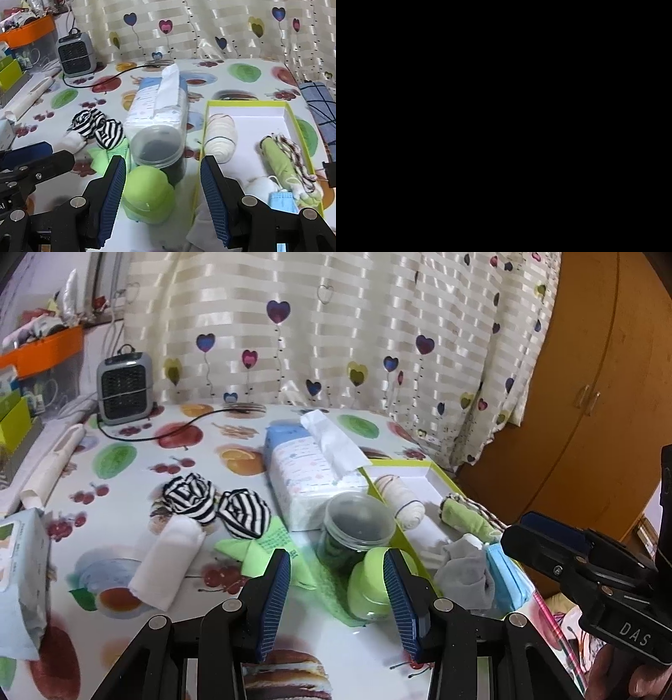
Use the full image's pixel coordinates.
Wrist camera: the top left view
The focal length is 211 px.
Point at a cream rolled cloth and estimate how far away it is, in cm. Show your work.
Pixel: (221, 135)
Edge pixels: (203, 135), (237, 142)
Span in pixels = √((237 − 203)² + (142 − 135)²) = 35 px
Actual span ≈ 4.8 cm
Depth = focal length × actual span ÷ span in pixels = 211 × 4.8 ÷ 35 = 28.9 cm
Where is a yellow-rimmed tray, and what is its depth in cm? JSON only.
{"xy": [289, 115], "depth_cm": 31.2}
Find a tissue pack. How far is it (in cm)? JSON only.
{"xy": [159, 105], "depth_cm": 29.5}
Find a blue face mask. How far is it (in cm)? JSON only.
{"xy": [282, 200], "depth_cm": 16.8}
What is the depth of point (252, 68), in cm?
51.1
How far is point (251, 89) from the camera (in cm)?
43.7
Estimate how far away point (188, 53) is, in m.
0.732
